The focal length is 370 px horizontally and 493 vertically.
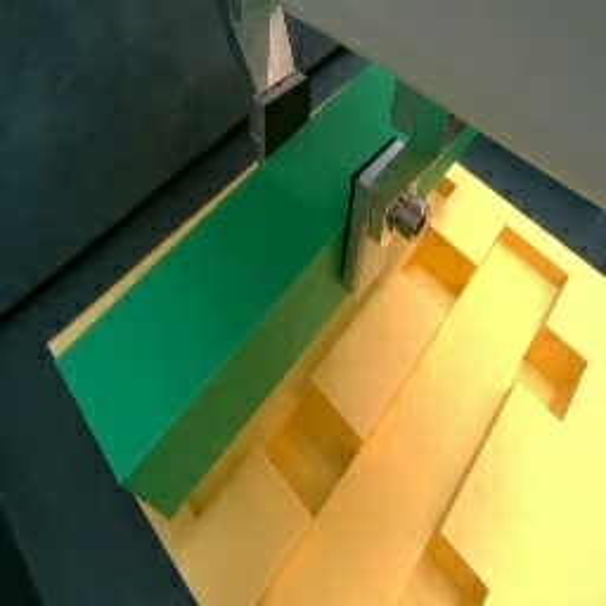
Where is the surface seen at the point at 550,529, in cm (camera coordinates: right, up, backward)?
(10.4, -6.9, -15.0)

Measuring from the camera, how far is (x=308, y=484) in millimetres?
178

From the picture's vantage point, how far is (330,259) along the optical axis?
0.133 metres

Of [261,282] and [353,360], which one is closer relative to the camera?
[261,282]

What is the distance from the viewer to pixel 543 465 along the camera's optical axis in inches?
6.34

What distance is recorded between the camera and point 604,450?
0.164 m

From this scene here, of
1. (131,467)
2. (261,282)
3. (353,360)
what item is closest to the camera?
(131,467)

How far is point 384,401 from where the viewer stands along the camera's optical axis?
0.171 meters

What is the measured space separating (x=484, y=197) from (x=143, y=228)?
236 millimetres

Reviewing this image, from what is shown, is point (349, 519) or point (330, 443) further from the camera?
point (330, 443)

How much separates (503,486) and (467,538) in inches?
0.97

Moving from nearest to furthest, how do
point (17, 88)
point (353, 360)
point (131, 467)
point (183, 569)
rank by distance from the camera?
point (131, 467) < point (183, 569) < point (353, 360) < point (17, 88)

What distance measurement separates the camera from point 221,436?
5.05 inches

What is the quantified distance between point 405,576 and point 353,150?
12.9cm

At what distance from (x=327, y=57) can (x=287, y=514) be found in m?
0.340

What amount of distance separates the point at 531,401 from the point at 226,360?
148mm

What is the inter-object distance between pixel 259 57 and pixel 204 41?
0.618 ft

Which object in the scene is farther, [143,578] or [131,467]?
[143,578]

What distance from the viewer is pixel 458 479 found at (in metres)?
0.165

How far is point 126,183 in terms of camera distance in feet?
0.888

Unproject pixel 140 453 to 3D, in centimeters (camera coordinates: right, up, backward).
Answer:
(-4.0, -2.9, -9.6)

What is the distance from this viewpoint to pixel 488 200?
225mm

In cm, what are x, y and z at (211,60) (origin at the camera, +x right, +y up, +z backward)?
(-6.8, 14.9, -29.8)
